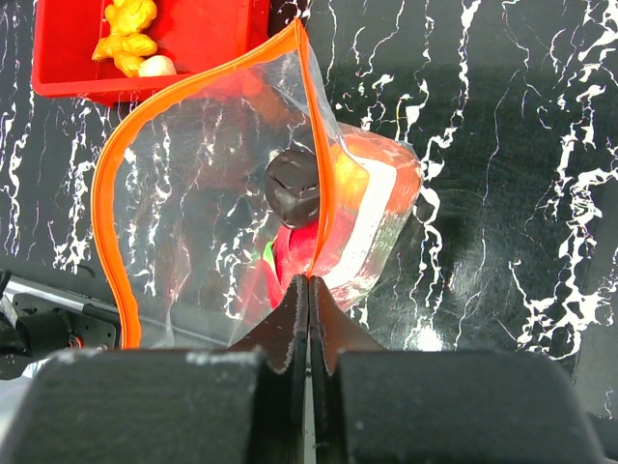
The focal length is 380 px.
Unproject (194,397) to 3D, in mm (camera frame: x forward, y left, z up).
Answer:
(31, 10, -13)

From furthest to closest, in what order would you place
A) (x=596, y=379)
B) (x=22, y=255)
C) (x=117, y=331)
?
(x=22, y=255) > (x=117, y=331) > (x=596, y=379)

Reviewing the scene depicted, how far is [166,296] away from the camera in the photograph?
47.0cm

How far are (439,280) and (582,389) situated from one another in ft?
0.504

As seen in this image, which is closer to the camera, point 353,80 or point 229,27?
point 353,80

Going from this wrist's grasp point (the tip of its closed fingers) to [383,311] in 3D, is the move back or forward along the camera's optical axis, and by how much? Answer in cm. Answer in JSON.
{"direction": "forward", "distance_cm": 24.3}

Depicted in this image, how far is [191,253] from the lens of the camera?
462 mm

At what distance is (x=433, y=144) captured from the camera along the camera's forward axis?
380mm

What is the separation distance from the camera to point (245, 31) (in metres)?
0.361

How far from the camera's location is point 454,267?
37.1 cm

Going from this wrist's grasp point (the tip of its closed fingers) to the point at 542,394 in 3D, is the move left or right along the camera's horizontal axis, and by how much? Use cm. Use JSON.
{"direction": "right", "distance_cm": 2.1}

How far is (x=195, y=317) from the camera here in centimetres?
46.1

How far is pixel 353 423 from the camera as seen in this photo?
0.102 ft

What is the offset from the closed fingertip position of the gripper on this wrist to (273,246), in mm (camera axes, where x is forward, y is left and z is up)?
(185, 33, 10)

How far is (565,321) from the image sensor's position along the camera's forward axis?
34.0 centimetres

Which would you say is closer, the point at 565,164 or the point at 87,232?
the point at 565,164

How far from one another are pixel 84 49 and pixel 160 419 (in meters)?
0.603

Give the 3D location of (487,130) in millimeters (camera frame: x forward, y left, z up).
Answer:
(364, -169, 103)

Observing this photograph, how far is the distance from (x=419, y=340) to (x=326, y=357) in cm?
33.5

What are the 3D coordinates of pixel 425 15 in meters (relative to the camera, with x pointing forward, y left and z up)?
(0.385, -0.116, 0.226)

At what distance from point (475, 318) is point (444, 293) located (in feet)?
0.120

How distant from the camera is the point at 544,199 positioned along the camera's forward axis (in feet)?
1.141

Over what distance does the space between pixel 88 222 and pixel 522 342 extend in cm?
54.9

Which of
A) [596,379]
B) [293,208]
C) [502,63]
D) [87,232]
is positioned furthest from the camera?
[87,232]

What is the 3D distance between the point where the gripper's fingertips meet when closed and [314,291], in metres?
0.024

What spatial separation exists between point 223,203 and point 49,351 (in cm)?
30.0
